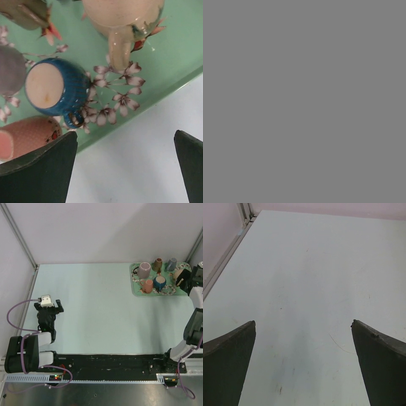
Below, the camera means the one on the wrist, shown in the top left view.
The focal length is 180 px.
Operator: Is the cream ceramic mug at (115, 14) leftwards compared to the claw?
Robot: Yes.
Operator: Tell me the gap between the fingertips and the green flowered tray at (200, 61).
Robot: ~171 millimetres.
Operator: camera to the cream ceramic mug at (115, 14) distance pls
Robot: ~198 millimetres.
